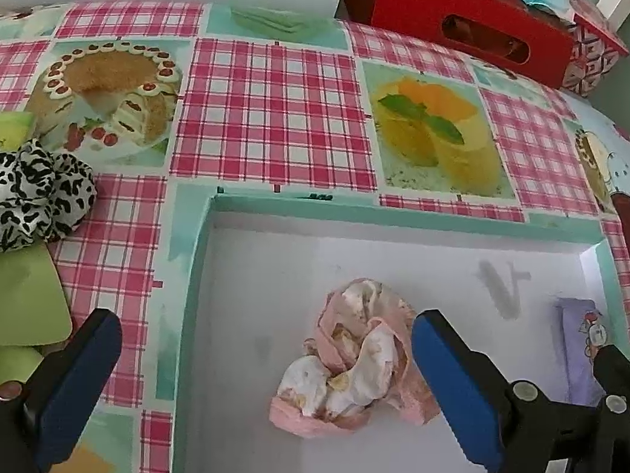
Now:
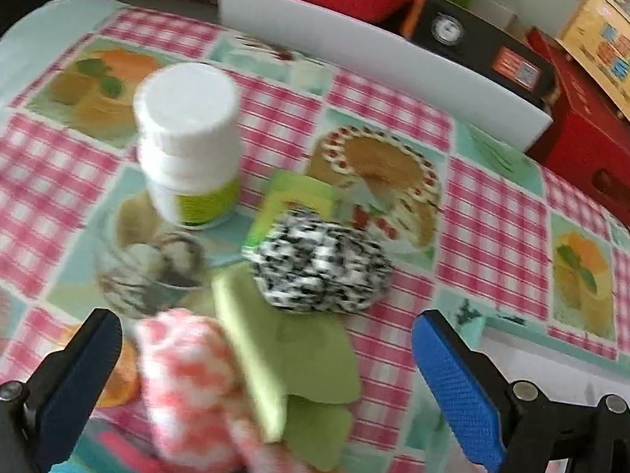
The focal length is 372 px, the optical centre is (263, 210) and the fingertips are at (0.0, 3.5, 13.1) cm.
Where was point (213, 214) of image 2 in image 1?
out of view
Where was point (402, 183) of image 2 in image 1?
[128, 84]
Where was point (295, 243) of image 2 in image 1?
out of view
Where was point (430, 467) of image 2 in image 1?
[179, 422]
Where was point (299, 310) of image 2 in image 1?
out of view
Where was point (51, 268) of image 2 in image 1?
out of view
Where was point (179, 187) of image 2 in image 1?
out of view
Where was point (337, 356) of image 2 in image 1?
[34, 292]
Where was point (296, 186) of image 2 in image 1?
out of view
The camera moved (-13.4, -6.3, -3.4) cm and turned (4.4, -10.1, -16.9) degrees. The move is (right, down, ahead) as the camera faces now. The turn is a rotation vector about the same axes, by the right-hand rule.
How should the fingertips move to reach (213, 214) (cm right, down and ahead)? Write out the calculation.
In image 1: out of view, so can't triangulate
Estimated depth: about 22.4 cm
Right of the camera = (x - centre x) * depth / focal length = (213 - 263) * 22.4 / 372 = -3.0 cm
Down from the camera = (y - centre y) * depth / focal length = (214 - 210) * 22.4 / 372 = 0.2 cm
From the fingertips = (right, down, depth) - fingertips = (-3.0, 0.2, 22.4) - (0.0, 3.5, 13.1) = (-3.0, -3.3, 9.3) cm
Between the fingers? no
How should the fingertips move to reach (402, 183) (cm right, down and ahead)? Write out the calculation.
In image 1: (128, 84)
Lens distortion: too large to triangulate
Estimated depth: about 28.0 cm
Right of the camera: about 11.0 cm
Down from the camera: about -2.1 cm
From the fingertips = (right, down, depth) - fingertips = (11.0, -2.1, 28.0) - (0.0, 3.5, 13.1) = (11.0, -5.6, 14.9) cm
Between the fingers? no
